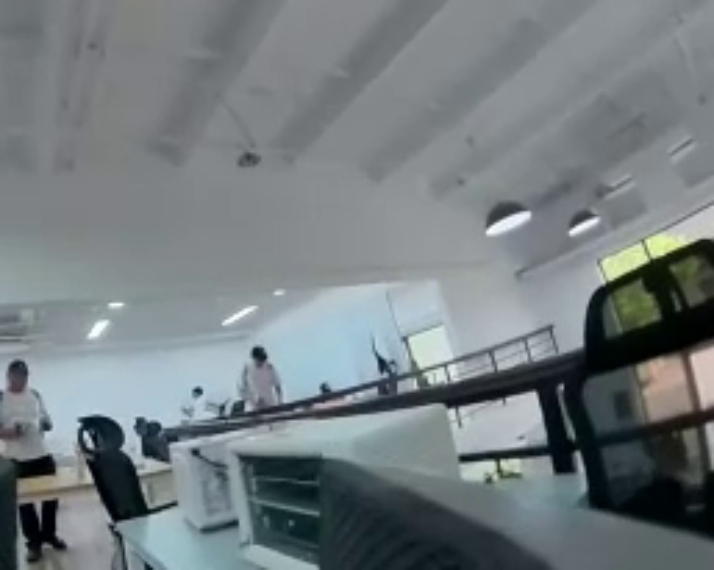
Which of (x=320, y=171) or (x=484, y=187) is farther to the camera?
(x=484, y=187)

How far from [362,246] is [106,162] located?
310.4cm

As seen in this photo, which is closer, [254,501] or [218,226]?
[254,501]

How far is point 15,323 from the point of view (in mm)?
3743

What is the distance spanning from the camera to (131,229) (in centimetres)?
329.5

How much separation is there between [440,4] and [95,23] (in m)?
2.662

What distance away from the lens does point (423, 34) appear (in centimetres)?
361.2

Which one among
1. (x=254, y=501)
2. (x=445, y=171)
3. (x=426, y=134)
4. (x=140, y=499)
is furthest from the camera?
(x=445, y=171)

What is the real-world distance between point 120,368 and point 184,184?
2.541 metres

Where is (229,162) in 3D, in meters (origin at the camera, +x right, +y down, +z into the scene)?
(-1.301, -1.327, 4.281)

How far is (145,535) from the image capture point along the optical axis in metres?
1.057

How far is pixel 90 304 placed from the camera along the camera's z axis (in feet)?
9.592

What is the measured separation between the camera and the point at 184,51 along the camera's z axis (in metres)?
2.649

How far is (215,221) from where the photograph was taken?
3.942m

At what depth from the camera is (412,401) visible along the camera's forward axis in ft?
4.762

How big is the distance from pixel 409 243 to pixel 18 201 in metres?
4.732

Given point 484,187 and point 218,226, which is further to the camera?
point 484,187

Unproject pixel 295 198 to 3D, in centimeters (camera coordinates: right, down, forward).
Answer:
(-65.6, -97.6, 476.7)

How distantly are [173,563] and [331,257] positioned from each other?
4.153 meters

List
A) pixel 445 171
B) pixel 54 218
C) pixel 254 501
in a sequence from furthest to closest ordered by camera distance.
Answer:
pixel 445 171 > pixel 54 218 > pixel 254 501

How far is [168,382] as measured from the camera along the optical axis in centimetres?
501.1

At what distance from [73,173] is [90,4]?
5.933 feet

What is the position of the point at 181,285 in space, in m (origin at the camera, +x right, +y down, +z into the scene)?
(-1.511, 0.012, 3.495)
